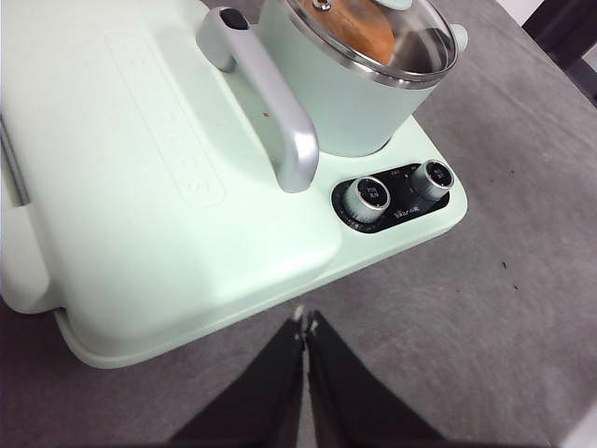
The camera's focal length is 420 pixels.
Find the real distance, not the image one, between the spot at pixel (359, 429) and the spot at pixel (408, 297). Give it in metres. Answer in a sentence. The distance of the spot at pixel (359, 429) from the spot at pixel (408, 297) is about 0.331 m.
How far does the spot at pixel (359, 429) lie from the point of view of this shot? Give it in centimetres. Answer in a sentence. The z-distance from the camera to the spot at pixel (359, 429) is 6.9 cm.
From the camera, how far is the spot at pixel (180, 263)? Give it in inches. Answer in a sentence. The distance from the camera to the spot at pixel (180, 263) is 8.9 in.
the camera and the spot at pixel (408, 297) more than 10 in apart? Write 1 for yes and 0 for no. 1
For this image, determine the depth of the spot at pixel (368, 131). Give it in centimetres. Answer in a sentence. Relative to the camera, the spot at pixel (368, 131) sits at a depth of 34.7 cm.
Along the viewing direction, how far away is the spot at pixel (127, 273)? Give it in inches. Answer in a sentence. Looking through the camera, the spot at pixel (127, 273) is about 8.3 in away.
